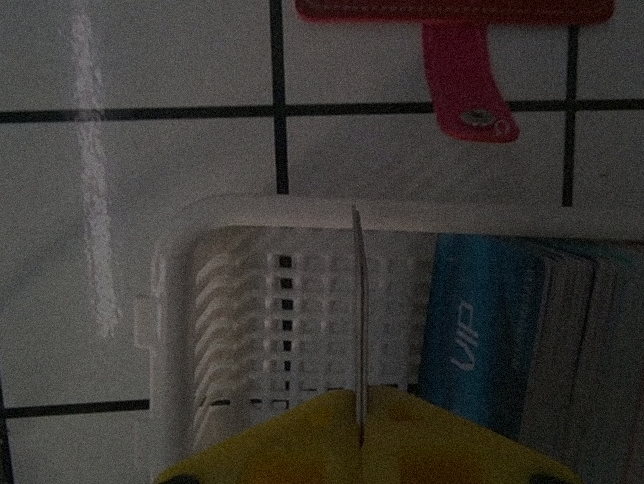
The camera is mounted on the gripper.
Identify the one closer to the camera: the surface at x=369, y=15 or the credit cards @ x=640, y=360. the credit cards @ x=640, y=360
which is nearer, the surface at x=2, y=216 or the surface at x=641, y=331 the surface at x=641, y=331
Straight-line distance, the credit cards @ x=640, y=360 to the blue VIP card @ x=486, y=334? 3.9 cm
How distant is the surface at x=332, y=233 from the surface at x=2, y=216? 10.7 cm
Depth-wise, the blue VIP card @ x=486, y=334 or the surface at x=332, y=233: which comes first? the blue VIP card @ x=486, y=334
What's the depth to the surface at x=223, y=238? 17.8 cm
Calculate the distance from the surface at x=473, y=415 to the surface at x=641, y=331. 5.0 cm
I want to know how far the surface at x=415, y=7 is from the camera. 16.1 cm
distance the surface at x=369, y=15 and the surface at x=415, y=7 1.5 cm
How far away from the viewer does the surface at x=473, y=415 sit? 15.2 cm
